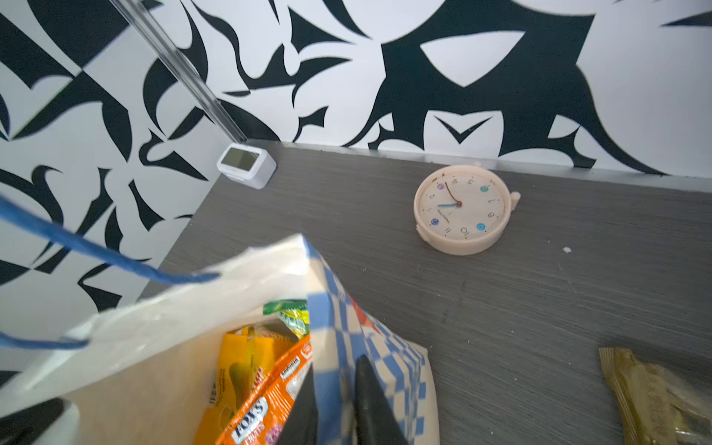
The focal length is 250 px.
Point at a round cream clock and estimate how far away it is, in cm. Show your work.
Position in the image: (465, 203)
Endpoints: (420, 185), (501, 232)
Span in the image = √((501 − 420)² + (232 − 185)²) = 94 px
Real span ≈ 12.6 cm
Depth = focal length × real span / span in the image = 250 × 12.6 / 94 = 33.5 cm
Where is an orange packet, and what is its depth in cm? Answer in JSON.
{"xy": [256, 427], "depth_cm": 21.4}
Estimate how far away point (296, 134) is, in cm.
61.5
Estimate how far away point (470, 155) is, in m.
0.44
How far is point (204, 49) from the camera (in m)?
0.52
